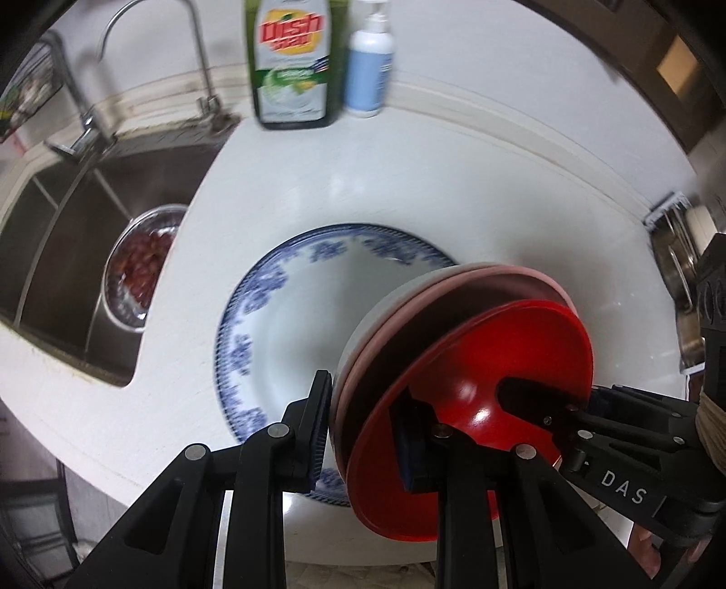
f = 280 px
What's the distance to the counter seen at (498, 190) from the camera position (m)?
0.313 m.
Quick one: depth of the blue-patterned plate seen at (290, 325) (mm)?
206 mm.
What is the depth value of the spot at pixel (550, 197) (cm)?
33.5 cm.
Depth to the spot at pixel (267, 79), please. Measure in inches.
8.6 in.
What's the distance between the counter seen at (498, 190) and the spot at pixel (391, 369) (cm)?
33.4 cm.
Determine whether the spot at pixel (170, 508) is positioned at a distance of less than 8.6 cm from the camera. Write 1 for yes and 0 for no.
1
